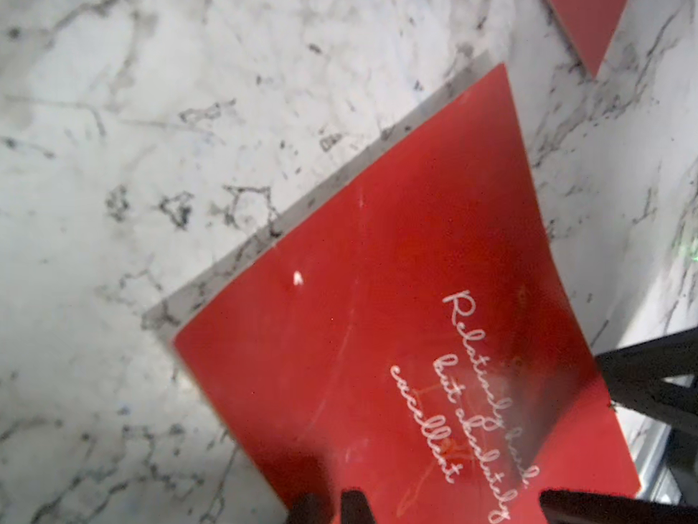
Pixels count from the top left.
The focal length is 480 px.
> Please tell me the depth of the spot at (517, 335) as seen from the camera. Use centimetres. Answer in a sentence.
From the lens, the spot at (517, 335) is about 12.0 cm away.
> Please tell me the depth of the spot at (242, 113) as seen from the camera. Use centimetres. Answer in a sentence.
From the lens, the spot at (242, 113) is about 7.4 cm away.
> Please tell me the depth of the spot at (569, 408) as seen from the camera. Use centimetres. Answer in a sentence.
From the lens, the spot at (569, 408) is about 13.7 cm away.
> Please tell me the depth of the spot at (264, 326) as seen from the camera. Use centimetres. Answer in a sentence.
From the lens, the spot at (264, 326) is about 8.1 cm away.
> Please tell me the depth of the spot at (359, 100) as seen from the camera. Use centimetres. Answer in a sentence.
From the lens, the spot at (359, 100) is about 8.6 cm away.
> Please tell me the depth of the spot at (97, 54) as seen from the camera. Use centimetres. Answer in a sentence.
From the lens, the spot at (97, 54) is about 6.1 cm away.
